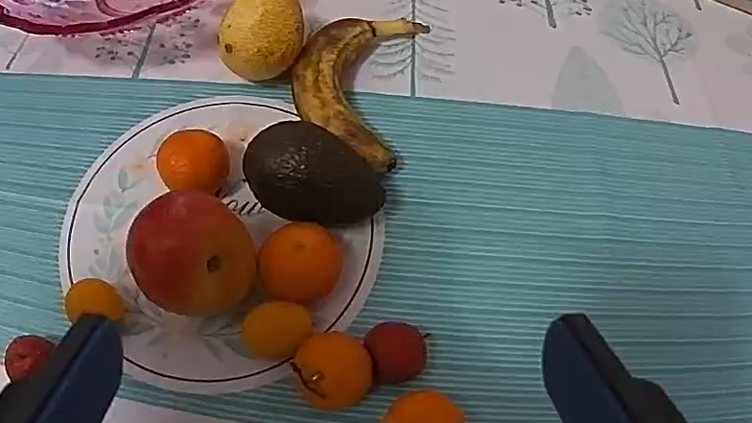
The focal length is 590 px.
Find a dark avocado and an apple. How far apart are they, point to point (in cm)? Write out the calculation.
Dark avocado: at (306, 174), depth ≈ 32.6 cm
Apple: at (188, 247), depth ≈ 28.4 cm
Gap across the image ≈ 6.7 cm
Depth gap = 32.6 − 28.4 = 4.2 cm
Straight-line distance = √(gap across the image² + depth gap²) = √(6.7² + 4.2²) = 7.9 cm
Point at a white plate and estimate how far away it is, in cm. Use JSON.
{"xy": [173, 351], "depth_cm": 30.8}
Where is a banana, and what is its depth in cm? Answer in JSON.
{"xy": [338, 44], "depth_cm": 40.0}
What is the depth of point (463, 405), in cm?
28.5
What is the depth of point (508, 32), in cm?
44.3
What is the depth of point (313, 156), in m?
0.328
